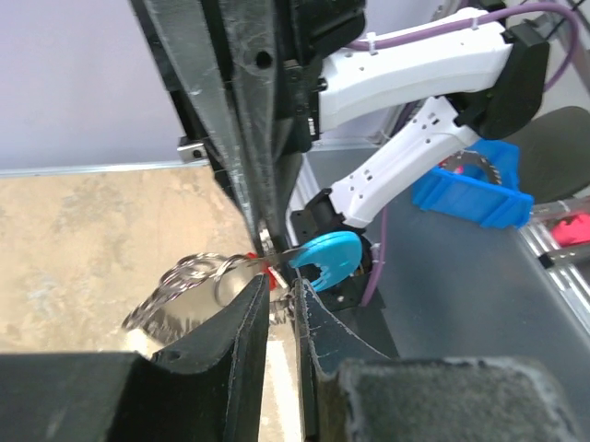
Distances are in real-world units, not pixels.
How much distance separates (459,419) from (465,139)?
426mm

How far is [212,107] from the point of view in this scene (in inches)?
5.99

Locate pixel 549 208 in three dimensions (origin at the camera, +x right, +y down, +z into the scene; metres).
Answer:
(0.576, -0.035, 0.822)

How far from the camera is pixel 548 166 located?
1.163m

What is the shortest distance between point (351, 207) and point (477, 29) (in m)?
0.247

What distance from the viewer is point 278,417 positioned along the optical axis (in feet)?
1.581

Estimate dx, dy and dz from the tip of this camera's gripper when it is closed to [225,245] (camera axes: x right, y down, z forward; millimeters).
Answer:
(-121, 12, 468)

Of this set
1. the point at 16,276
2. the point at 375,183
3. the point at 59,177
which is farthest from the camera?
the point at 59,177

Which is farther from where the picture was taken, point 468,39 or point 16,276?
point 16,276

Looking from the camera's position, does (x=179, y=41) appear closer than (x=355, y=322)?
Yes

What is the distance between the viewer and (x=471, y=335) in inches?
24.08

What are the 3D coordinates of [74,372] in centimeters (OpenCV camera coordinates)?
(-2.1, 1.4, 3.2)

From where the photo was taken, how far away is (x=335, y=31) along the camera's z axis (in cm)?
25.5

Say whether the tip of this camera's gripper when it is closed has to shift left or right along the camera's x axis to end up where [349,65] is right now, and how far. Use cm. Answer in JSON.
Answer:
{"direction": "right", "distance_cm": 4.9}

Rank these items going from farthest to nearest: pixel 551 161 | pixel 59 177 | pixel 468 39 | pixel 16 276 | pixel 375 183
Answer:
pixel 551 161 > pixel 59 177 > pixel 16 276 > pixel 375 183 > pixel 468 39

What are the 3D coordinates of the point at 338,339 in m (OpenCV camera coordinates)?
(0.009, 0.027, 0.084)

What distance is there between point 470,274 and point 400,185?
1.087ft

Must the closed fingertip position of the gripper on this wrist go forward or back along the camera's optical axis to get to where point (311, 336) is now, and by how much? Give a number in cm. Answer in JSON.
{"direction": "back", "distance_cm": 6.1}

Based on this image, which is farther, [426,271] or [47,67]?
[426,271]

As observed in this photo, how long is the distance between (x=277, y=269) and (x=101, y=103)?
1.951ft

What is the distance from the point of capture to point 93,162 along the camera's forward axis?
27.06 inches

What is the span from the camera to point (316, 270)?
18.1 cm

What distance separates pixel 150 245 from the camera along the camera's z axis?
585 mm

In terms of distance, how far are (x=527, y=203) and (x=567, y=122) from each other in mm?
788

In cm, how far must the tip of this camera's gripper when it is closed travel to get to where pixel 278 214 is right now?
2.9

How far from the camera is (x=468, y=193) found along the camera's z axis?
2.278 ft

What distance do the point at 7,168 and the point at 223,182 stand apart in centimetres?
66.5
